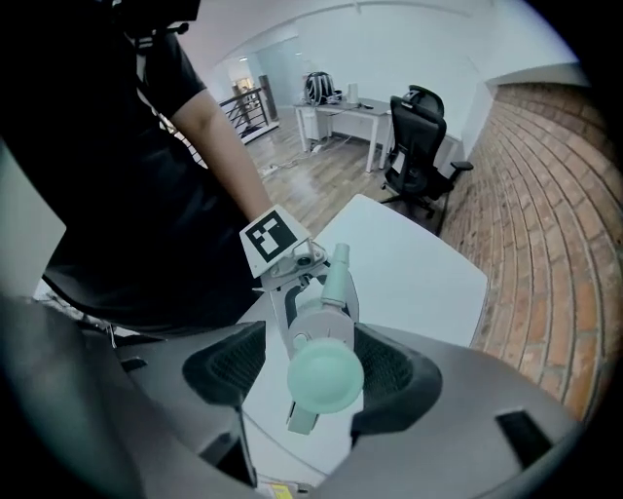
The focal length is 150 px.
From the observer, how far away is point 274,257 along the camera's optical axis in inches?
6.83

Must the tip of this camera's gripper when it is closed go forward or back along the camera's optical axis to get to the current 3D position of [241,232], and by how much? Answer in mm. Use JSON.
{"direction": "forward", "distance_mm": 70}

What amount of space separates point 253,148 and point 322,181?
2006mm

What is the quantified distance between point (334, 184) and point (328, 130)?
5.209 ft

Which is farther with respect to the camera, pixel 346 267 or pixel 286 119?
pixel 286 119

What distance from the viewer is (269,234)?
0.574 ft

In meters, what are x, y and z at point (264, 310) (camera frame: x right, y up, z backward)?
(-0.120, -0.157, -0.386)

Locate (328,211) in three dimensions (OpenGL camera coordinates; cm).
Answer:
(22.6, 46.1, -152.6)

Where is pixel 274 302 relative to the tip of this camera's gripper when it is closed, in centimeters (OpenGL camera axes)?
(-3.9, -1.5, -9.3)

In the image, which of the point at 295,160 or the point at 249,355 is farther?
the point at 295,160

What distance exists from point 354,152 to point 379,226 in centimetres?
226.0

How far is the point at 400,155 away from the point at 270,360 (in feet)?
4.873

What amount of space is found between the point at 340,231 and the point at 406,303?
299 mm

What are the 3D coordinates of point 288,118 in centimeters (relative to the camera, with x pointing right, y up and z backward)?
(-44.0, 319.7, -272.5)

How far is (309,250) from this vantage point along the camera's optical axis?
0.576 ft

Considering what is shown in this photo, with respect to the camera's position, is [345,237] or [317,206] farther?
[317,206]

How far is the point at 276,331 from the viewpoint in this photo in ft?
1.190

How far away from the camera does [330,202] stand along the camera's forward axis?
1583 millimetres

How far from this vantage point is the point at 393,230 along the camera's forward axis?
17.99 inches

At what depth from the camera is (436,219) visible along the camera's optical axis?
1.257 m

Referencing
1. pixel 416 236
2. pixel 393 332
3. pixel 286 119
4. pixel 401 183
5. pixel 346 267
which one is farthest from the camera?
pixel 286 119

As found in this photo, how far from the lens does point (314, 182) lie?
1773 mm

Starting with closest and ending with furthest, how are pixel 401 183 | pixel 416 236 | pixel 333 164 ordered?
pixel 416 236
pixel 401 183
pixel 333 164

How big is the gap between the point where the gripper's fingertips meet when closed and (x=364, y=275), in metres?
0.346

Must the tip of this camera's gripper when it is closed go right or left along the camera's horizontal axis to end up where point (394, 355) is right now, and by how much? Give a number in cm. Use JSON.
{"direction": "right", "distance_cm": 4.6}

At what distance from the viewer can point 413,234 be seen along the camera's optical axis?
441mm

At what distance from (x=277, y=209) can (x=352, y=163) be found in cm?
224.7
